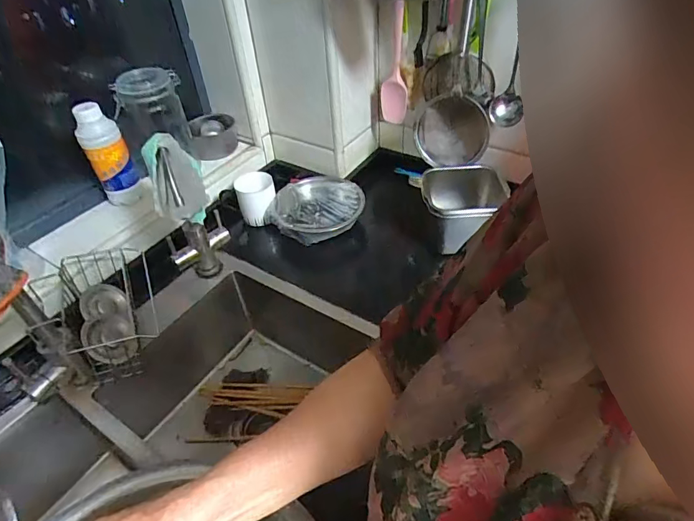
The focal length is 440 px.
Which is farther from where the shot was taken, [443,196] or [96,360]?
[443,196]

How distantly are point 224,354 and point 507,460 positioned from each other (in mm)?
742

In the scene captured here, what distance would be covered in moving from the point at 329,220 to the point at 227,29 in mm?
549

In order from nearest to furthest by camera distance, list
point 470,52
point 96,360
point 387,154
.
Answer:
point 96,360, point 470,52, point 387,154

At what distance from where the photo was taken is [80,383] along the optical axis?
0.644 meters

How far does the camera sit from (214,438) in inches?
30.64

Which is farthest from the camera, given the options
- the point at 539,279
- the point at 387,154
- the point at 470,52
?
the point at 387,154

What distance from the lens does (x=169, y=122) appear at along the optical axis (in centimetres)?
87.1

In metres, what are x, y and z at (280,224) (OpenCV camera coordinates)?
(-0.128, -0.068, 0.840)

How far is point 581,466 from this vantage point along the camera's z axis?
19.4 centimetres

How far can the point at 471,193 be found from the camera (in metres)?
0.850

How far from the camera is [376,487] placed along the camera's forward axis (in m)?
0.302

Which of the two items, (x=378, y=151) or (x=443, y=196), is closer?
(x=443, y=196)

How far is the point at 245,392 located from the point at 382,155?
595mm

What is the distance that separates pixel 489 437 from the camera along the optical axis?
22.3cm

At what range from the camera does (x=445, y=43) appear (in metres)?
0.815

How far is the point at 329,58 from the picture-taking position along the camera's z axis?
778mm

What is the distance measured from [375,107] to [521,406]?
0.847 metres

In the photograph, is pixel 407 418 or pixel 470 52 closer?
pixel 407 418

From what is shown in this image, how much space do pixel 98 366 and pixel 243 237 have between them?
41.8 cm

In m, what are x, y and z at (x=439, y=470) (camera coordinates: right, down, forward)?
(0.051, 0.116, 0.243)

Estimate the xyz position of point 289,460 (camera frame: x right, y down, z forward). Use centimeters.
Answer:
(-4.6, 16.2, 35.7)

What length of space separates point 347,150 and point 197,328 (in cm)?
47.8
